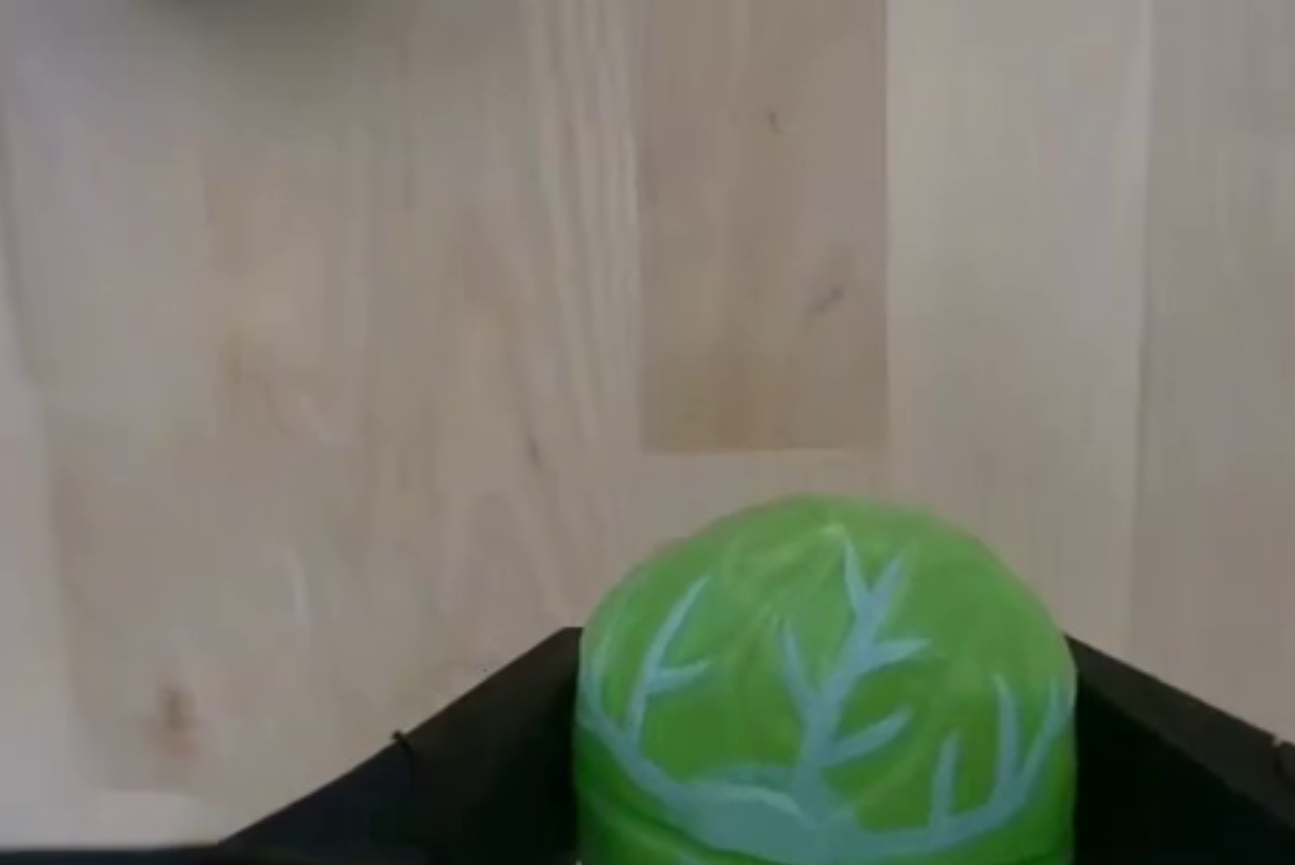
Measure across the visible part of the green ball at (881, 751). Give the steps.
True span ~ 4.5 cm
Edge pixels: (574, 751), (1075, 751)
Span in the image = 1075 - 574 = 501 px
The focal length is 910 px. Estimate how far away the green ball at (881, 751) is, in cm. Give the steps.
Depth = focal length * true span / span in the image = 910 * 4.5 / 501 = 8.2 cm
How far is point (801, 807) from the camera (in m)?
0.075
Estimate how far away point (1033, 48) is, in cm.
16.4
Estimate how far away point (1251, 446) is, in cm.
16.8
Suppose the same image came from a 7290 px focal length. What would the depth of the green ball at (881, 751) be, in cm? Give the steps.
Depth = focal length * true span / span in the image = 7290 * 4.5 / 501 = 65.5 cm
